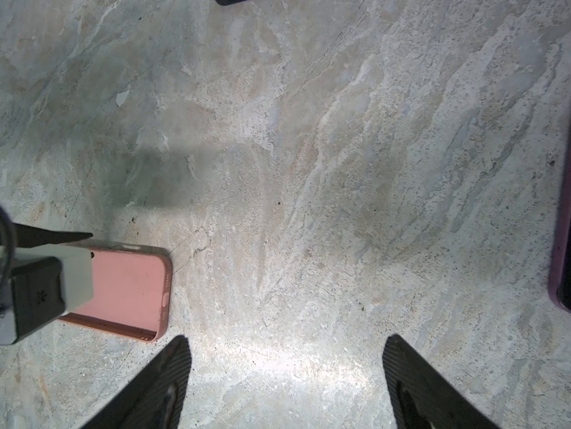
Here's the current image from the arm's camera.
What's the range from the camera to the surface at (319, 319) (mm)? Just the number.
188
Estimate depth: the case at pixel (130, 286). Measure in mm. Just the number.
240
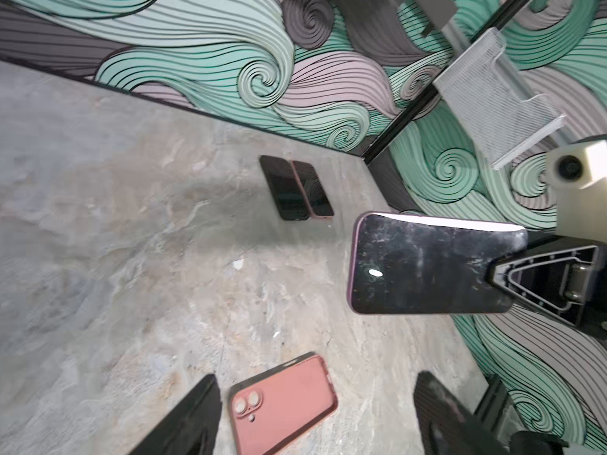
What's the range from the camera to the case at pixel (284, 406) (mm)? Just the number.
328
Estimate depth: the surface at (308, 291). Measure in mm. Just the number.
449
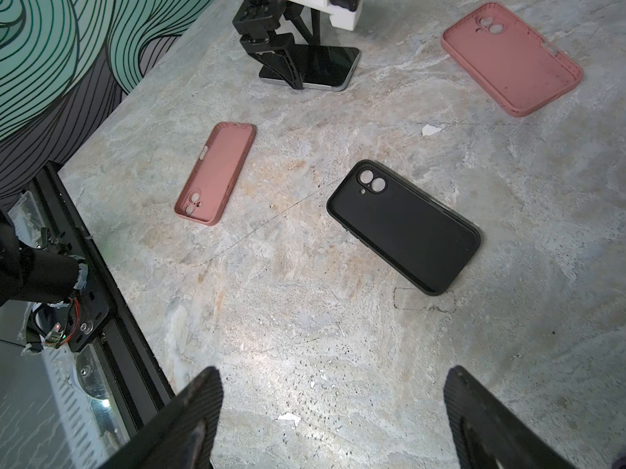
What's the range from the camera to the black rail at pixel (78, 243) (mm)? Just the number.
435
Estimate depth: the empty black phone case at pixel (403, 227). Measure in mm. Just the number.
268
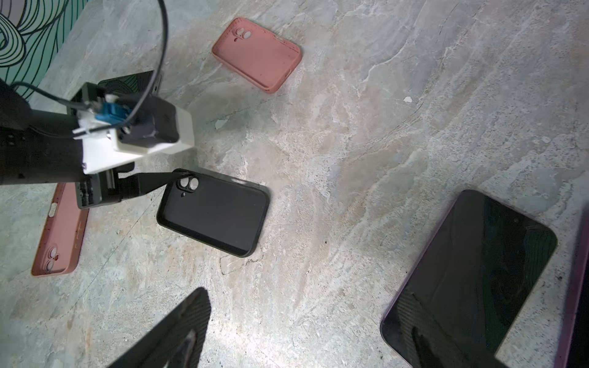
What's the range from the camera to the phone case at pixel (213, 213) (mm)? Just the number.
261
Estimate depth: the surface at (479, 89). Measure in mm. Just the number.
216
